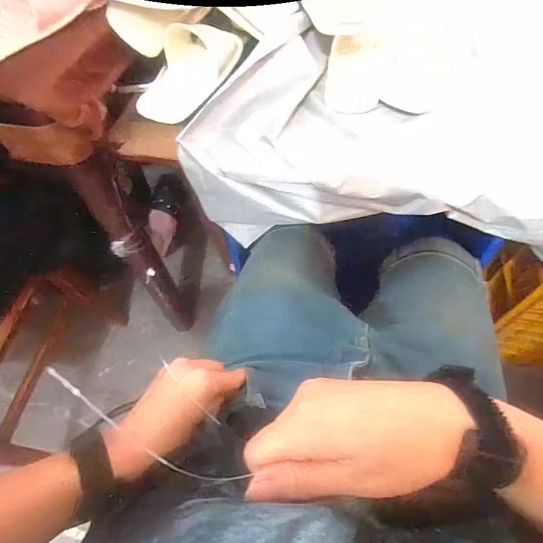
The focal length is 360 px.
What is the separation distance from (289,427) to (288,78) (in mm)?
501

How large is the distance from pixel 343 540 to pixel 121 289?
1007 mm

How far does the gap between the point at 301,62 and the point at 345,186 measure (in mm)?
218

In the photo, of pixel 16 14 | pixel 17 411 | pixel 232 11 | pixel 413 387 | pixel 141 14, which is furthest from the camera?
pixel 17 411

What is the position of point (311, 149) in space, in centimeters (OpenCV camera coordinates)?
(5.5, -17.0, 50.3)

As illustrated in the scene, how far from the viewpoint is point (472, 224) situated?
0.505m

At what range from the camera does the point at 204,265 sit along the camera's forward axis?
1.213 meters

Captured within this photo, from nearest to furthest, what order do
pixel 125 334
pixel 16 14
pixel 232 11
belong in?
pixel 16 14, pixel 232 11, pixel 125 334

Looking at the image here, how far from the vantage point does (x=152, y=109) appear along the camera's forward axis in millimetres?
541

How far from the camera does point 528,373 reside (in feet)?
3.067

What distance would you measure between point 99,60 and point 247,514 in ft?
1.786

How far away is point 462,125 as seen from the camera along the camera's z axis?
495 mm

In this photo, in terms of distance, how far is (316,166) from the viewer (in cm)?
49.1

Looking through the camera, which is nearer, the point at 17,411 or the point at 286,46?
the point at 286,46

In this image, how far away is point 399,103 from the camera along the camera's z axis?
20.55 inches

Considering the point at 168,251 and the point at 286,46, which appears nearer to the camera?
the point at 286,46

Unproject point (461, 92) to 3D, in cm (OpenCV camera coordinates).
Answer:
(27.4, -25.8, 52.3)

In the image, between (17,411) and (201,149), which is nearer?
(201,149)

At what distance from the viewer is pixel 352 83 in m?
0.546

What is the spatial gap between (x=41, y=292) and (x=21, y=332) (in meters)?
0.097

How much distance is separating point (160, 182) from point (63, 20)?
2.015 feet

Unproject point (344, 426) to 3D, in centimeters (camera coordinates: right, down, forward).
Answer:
(3.7, 7.9, 18.5)

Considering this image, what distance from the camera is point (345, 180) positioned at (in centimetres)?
47.5
